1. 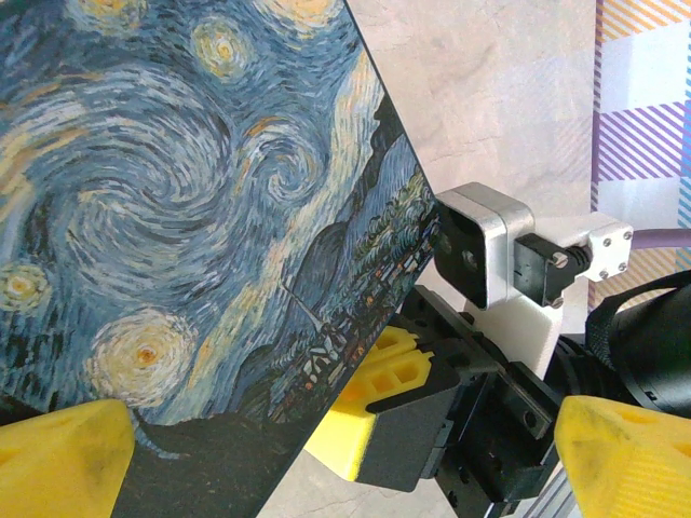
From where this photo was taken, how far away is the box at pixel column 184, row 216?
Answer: About 101 millimeters.
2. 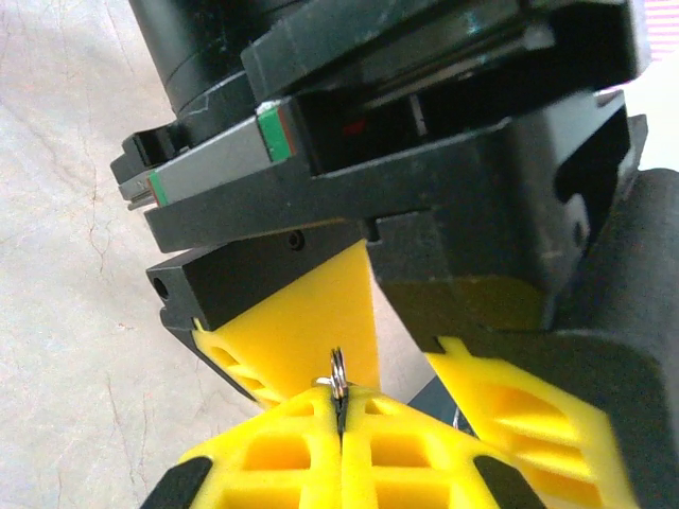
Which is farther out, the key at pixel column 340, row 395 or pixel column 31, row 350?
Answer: Pixel column 31, row 350.
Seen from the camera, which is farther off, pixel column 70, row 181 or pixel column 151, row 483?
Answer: Pixel column 70, row 181.
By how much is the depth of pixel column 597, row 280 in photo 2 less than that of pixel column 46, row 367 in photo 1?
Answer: 40 millimeters.
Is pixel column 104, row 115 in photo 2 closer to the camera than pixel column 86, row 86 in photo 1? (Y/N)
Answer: N.
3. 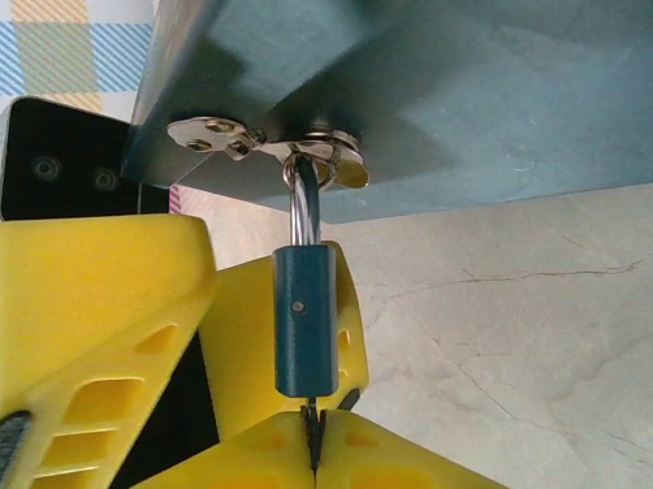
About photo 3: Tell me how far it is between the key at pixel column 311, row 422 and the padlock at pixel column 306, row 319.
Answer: About 18 millimeters.
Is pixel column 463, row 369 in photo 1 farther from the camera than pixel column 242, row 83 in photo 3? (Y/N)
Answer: Y.
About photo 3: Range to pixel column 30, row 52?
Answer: About 618 millimeters.
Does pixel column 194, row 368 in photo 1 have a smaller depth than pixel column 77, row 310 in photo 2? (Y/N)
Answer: Y.
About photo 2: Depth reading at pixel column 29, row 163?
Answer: About 271 millimeters.
